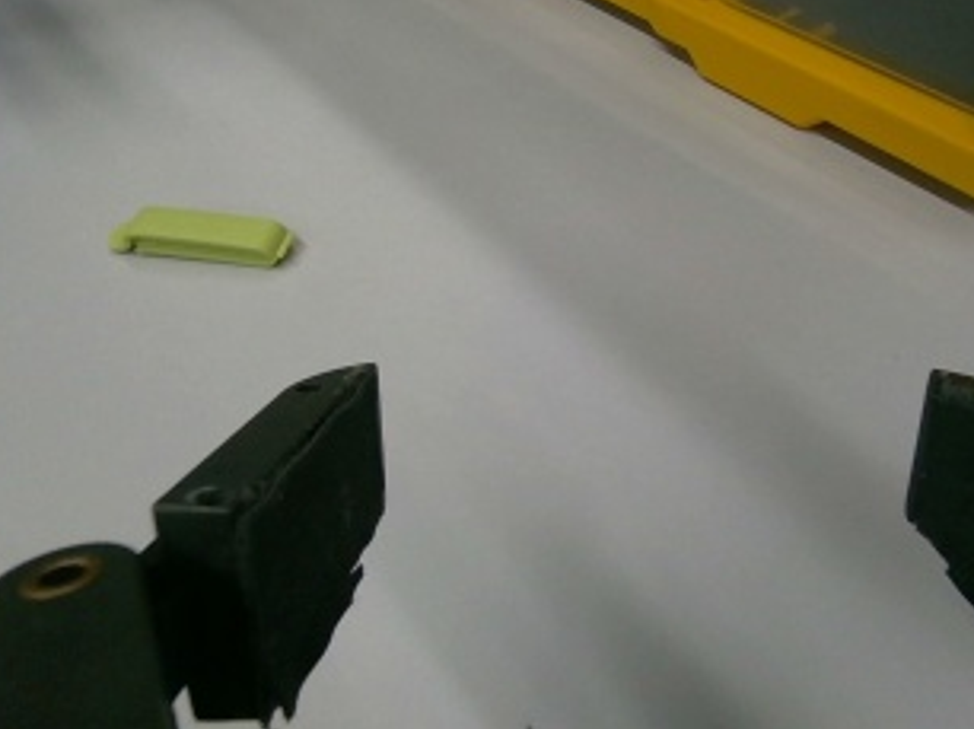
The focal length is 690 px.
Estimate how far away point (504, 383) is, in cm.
19.6
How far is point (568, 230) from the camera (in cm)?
23.0
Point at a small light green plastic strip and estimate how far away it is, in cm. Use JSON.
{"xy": [192, 233], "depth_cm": 22.6}
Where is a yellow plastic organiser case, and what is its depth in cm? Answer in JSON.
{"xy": [966, 65], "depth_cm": 20.8}
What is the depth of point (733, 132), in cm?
25.3
